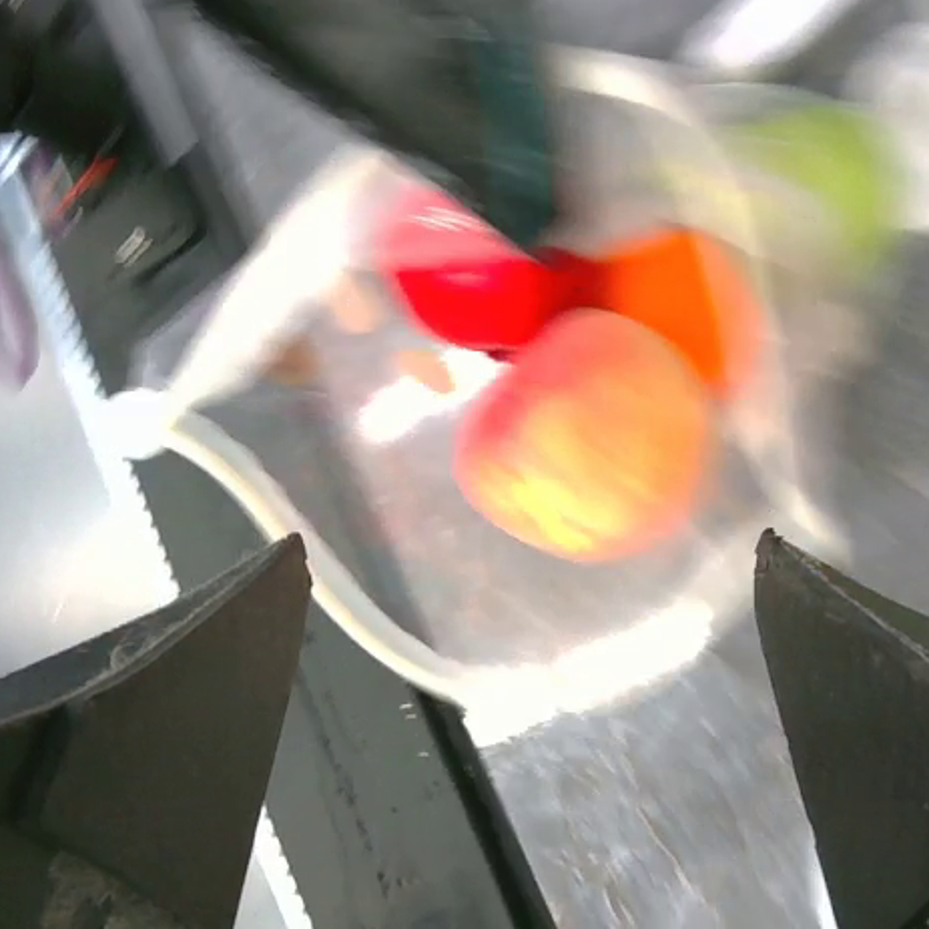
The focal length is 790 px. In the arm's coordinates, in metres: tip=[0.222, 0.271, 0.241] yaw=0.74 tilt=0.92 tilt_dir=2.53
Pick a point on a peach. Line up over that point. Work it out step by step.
Peach: pixel (584, 438)
Where the gripper would land: (620, 523)
Offset right in the picture ≈ -0.008 m
Offset up in the picture ≈ 0.025 m
Picture right, in the arm's axes = (cos(yaw), sin(yaw)) = (cos(0.74), sin(0.74)) = (0.738, 0.674)
Picture up, in the arm's axes = (-sin(yaw), cos(yaw)) = (-0.674, 0.738)
Move = offset right · picture right + offset up · picture up = -0.008 · (0.738, 0.674) + 0.025 · (-0.674, 0.738) = (-0.023, 0.013) m
New position = tip + move = (0.222, 0.271) + (-0.023, 0.013) = (0.199, 0.284) m
Length of the move = √((-0.023)² + 0.013²) = 0.026 m
Already lined up (within 0.02 m)? 0.026 ≥ 0.02, so no
